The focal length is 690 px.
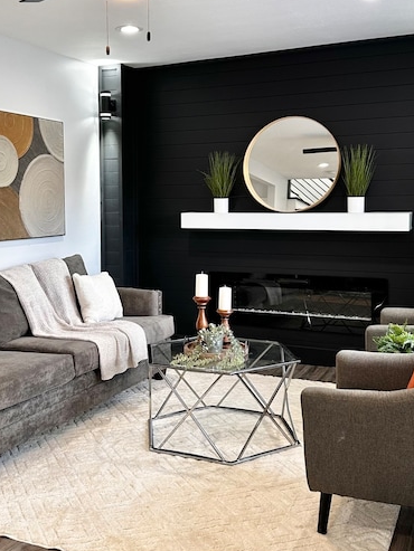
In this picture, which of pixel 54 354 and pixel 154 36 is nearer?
pixel 54 354

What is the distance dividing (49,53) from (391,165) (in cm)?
291

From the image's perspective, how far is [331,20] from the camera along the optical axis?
4762 mm

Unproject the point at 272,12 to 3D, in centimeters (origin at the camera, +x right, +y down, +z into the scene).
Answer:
(44, -175, 450)

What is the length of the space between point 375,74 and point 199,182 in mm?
1786

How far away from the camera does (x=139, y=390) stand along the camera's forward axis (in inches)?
198

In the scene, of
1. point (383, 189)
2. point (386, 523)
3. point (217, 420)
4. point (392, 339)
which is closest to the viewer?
point (386, 523)

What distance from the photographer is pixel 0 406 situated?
3.40 metres

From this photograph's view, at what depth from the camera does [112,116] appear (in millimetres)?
6123

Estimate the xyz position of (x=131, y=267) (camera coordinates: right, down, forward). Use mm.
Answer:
(-712, -76, 6428)

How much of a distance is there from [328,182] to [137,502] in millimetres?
3342

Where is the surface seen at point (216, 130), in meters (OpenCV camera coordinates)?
(0.08, -1.31, 6.10)

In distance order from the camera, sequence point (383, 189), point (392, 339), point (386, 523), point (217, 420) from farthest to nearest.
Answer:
point (383, 189) → point (217, 420) → point (392, 339) → point (386, 523)

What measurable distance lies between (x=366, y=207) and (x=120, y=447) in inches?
113

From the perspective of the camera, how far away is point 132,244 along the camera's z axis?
21.1 feet

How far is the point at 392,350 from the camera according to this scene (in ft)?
11.6

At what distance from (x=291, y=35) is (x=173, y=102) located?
1.46 m

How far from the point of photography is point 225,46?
17.9 ft

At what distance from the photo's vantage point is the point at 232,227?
5.93 m

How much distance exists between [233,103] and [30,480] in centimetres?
378

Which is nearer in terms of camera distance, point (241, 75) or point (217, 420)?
point (217, 420)

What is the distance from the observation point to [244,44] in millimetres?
5408

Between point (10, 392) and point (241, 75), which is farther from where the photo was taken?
point (241, 75)
